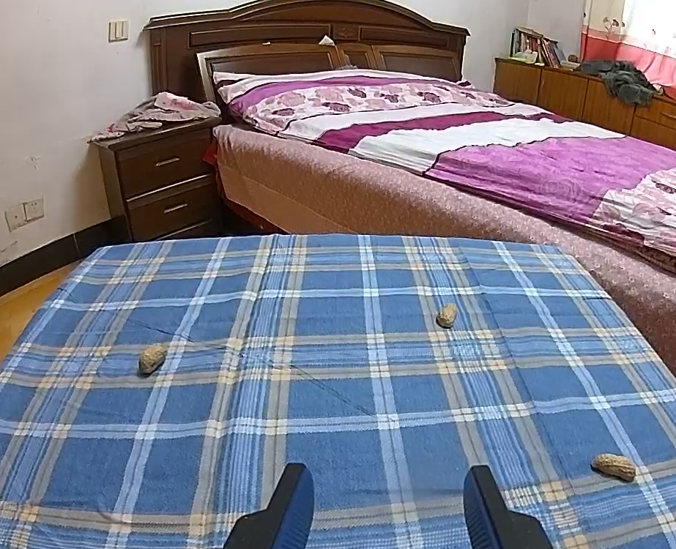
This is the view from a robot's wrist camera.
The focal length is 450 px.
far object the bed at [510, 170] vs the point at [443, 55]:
the point at [443, 55]
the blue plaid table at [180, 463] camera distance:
23.1 cm
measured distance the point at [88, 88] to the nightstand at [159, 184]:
58.1 cm
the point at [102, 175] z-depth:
175.5 cm
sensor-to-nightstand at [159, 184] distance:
162.7 cm
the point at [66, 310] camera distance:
37.6 cm
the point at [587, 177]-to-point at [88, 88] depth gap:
59.0 cm
